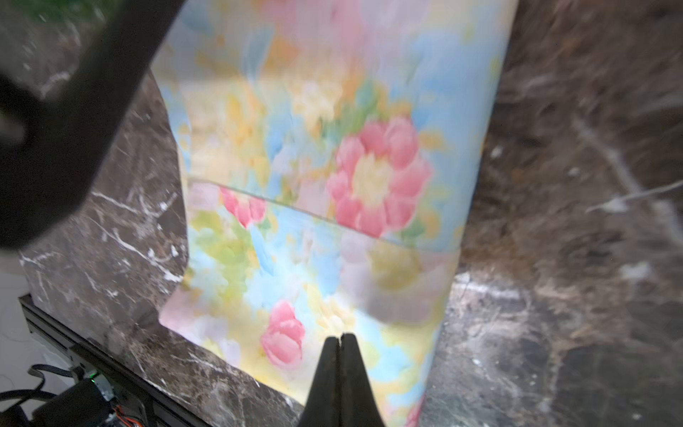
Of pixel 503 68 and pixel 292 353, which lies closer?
pixel 503 68

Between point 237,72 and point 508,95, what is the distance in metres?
0.124

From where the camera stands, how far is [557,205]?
0.100m

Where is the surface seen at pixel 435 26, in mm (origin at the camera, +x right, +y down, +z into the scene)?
(33, -61, 84)

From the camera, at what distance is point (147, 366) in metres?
0.298

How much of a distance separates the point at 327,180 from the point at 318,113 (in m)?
0.029

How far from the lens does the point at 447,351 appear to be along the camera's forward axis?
13.3 centimetres

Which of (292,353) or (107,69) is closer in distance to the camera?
(107,69)

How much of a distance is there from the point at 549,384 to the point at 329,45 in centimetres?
18.1

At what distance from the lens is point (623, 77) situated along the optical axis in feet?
0.280

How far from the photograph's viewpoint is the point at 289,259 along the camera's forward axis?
0.438 feet

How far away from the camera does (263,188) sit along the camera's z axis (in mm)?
131

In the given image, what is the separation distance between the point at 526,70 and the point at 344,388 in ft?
0.416

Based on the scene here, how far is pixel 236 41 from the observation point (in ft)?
0.373

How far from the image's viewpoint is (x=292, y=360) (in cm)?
14.7

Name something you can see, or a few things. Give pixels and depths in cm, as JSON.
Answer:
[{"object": "floral skirt", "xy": [332, 177], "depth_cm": 11.4}]

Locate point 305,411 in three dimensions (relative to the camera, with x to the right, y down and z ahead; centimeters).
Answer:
(-0.9, 4.8, 6.1)

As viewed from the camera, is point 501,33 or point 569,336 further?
point 569,336
